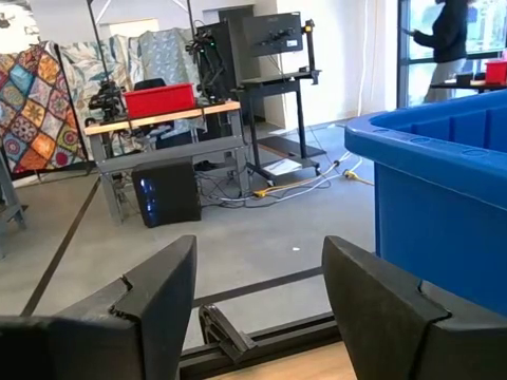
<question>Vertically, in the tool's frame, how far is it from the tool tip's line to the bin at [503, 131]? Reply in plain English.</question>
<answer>The end-effector-frame vertical offset from the gripper line to the bin at [503, 131] comes out to 1.0 cm up.</answer>
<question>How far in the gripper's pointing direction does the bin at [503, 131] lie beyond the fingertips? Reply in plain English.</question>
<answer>The bin at [503, 131] lies ahead of the gripper tips, along the gripper axis, by 17.6 cm.</answer>
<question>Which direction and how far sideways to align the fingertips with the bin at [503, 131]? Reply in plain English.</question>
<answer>The sideways correction needed to align the end effector with the bin at [503, 131] is 20.8 cm to the right.</answer>
